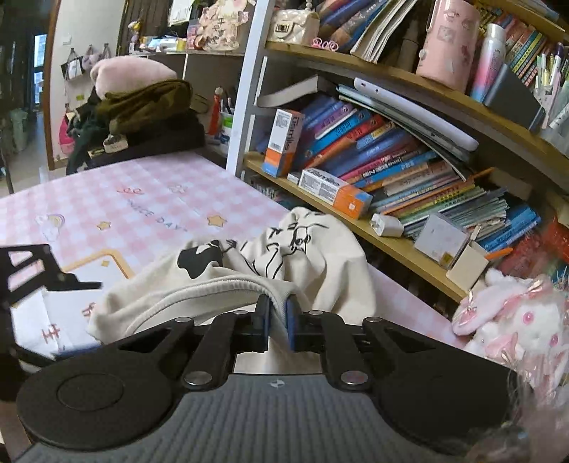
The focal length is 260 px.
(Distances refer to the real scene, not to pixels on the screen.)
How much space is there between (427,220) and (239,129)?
0.44 meters

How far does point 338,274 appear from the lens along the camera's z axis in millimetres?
258

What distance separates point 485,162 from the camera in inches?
14.04

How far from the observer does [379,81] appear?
1.324 ft

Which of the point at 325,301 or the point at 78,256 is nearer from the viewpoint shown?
the point at 325,301

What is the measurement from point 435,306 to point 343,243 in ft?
0.89

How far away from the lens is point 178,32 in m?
0.86

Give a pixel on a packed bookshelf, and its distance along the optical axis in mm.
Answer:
(391, 159), 446 mm

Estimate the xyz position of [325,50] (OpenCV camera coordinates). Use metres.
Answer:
(0.089, -0.337, 0.391)

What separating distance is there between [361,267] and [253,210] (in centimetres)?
28.8

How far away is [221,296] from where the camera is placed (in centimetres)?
15.3

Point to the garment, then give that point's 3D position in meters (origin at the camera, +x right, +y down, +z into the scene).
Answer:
(320,263), at (0.046, 0.027, 0.272)

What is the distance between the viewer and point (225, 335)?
0.08 m

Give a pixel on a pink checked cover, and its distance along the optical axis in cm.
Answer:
[141, 199], 45.7 cm

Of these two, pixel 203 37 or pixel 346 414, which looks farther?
pixel 203 37

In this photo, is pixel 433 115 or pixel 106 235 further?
pixel 106 235

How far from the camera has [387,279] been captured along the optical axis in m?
0.42

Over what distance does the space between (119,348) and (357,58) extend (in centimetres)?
47.8

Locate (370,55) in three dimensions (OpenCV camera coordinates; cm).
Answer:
(14.4, -27.6, 31.7)

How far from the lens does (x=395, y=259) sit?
0.43m
